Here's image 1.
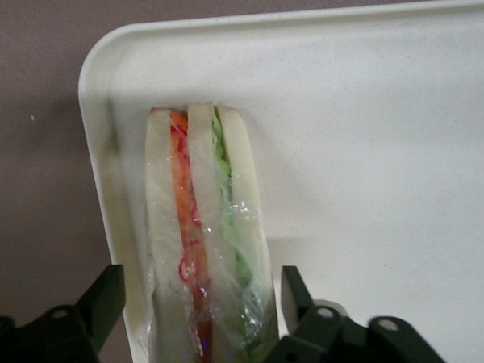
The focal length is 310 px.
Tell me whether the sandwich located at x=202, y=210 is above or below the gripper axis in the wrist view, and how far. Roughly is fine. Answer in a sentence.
The gripper-frame vertical offset from the gripper line to the sandwich located at x=202, y=210 comes out to 4 cm up.

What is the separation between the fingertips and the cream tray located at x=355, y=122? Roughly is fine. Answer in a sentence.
The cream tray located at x=355, y=122 is located 11 cm from the end effector's fingertips.

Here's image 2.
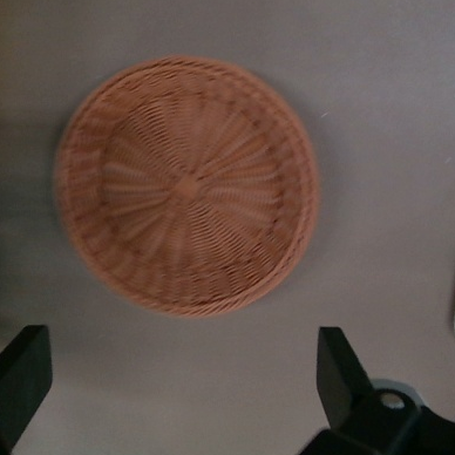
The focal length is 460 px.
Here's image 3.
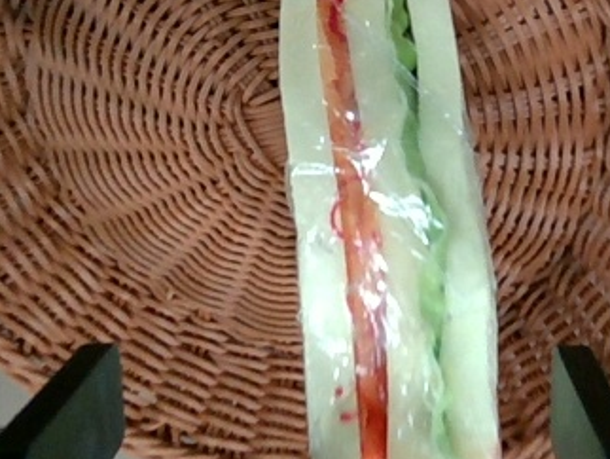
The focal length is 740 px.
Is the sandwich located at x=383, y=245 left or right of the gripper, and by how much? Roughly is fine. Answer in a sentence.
Taken left-right from the claw, the sandwich located at x=383, y=245 is located 1 cm right.

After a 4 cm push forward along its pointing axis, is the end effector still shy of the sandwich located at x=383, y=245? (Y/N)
N.

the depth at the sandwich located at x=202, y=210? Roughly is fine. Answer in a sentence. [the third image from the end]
The depth of the sandwich located at x=202, y=210 is 13 cm.

